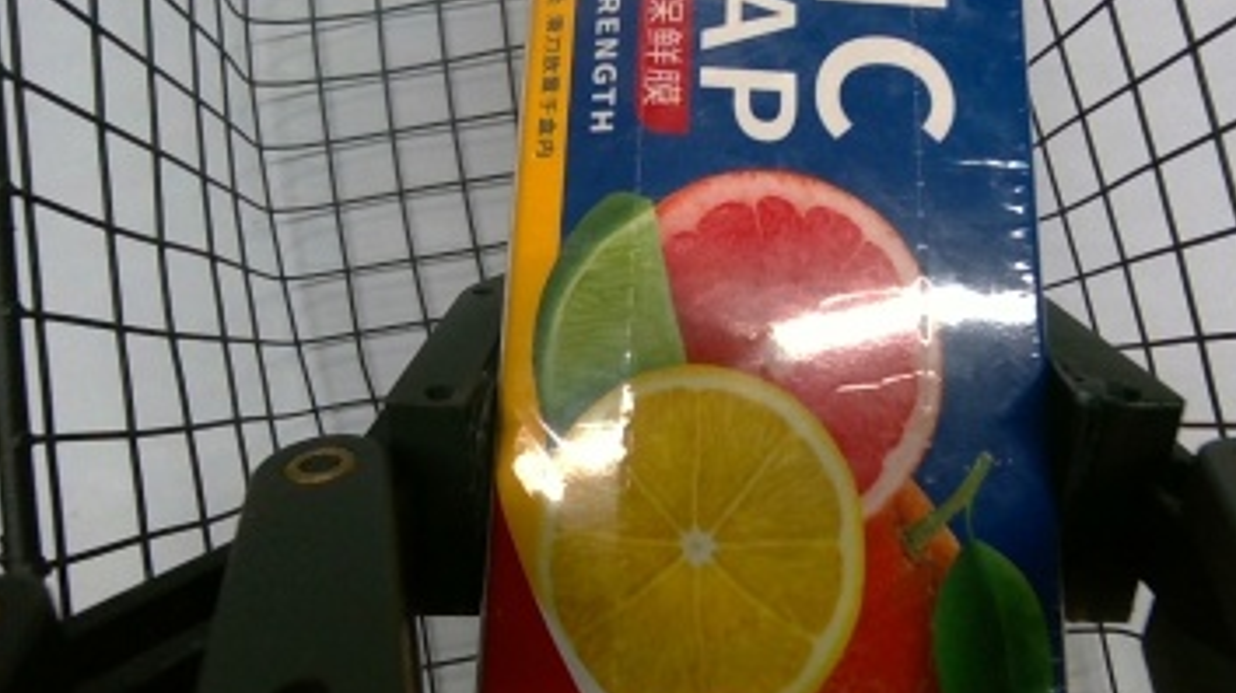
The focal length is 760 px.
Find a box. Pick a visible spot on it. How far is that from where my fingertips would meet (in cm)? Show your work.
Where the fingertips would meet: pixel (733, 328), depth: about 11.2 cm
Box: pixel (775, 537), depth: about 6.9 cm
Forward = object depth - fingertip depth = 6.9 - 11.2 = -4.3 cm
Right of the fingertips: about 0.0 cm
Down from the fingertips: about 1.8 cm
Straight-line distance = sqrt(forward^2 + right^2 + down^2) = sqrt((-4.3)^2 + 0.0^2 + 1.8^2) = 4.7 cm
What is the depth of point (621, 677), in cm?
6.7
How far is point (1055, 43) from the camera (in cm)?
16.4
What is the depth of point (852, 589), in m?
0.068
